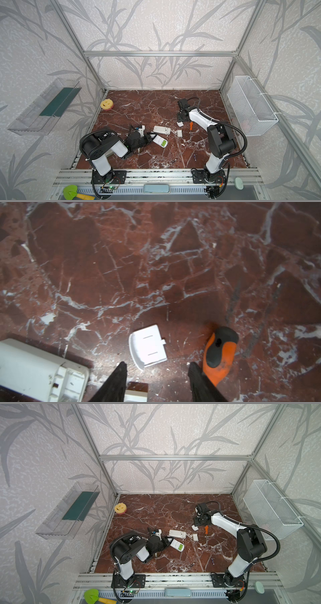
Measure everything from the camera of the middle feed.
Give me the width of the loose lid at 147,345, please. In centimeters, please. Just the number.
4.9
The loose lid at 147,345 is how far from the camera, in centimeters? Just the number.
15.7
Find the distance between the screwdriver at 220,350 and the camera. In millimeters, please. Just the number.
134
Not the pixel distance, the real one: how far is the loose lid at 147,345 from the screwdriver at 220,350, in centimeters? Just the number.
9.2
